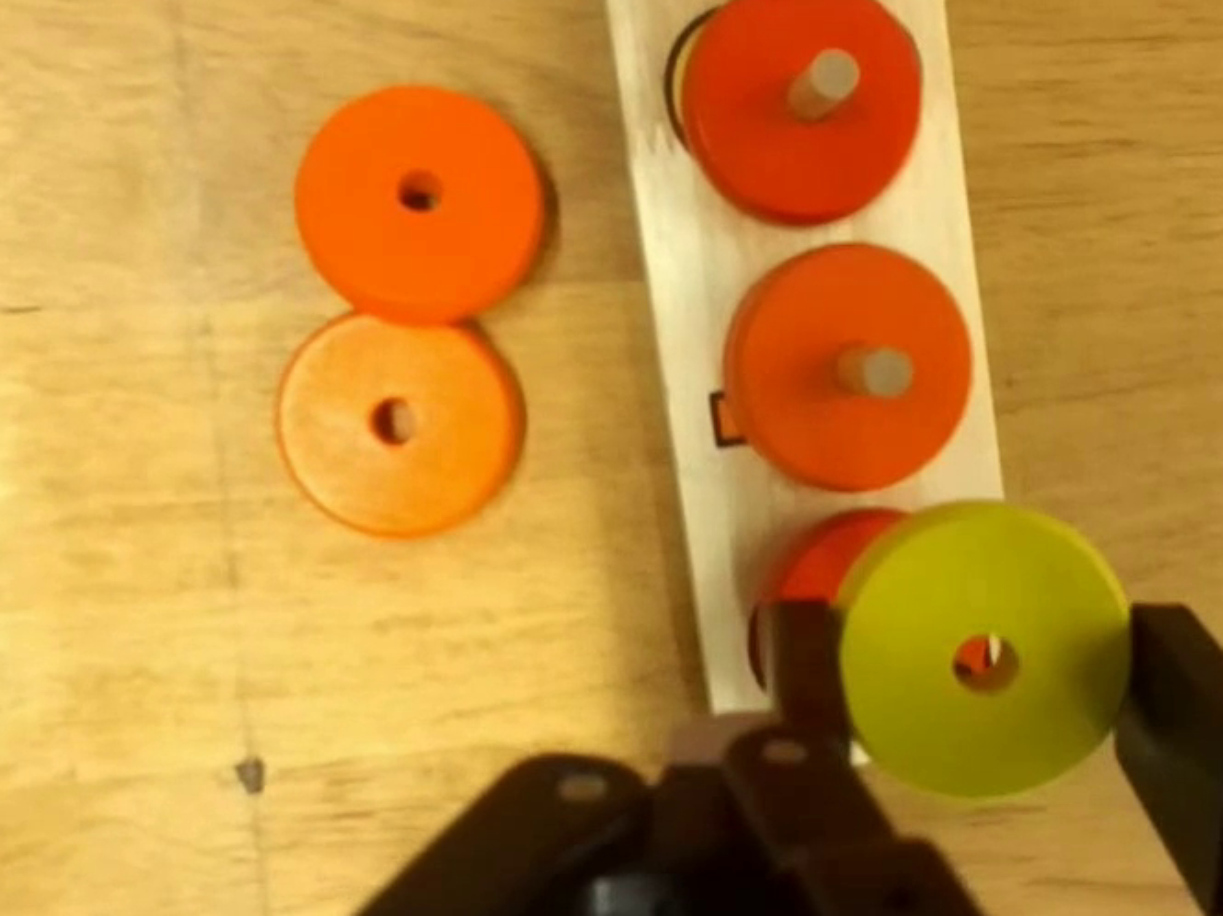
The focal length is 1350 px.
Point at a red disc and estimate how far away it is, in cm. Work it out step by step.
Position in the image: (797, 168)
Edge pixels: (715, 12), (888, 185)
Size in the image = √((888 − 715)² + (185 − 12)²) = 245 px
Real size ≈ 3.6 cm
Distance = focal length × real size / size in the image = 1350 × 3.6 / 245 = 19.8 cm
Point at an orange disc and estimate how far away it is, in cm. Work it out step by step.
Position in the image: (420, 205)
Edge pixels: (297, 205), (543, 205)
Size in the image = 543 − 297 = 246 px
Real size ≈ 3.7 cm
Distance = focal length × real size / size in the image = 1350 × 3.7 / 246 = 20.3 cm
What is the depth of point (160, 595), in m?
0.220
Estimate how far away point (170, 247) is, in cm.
21.5
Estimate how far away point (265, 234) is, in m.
0.217
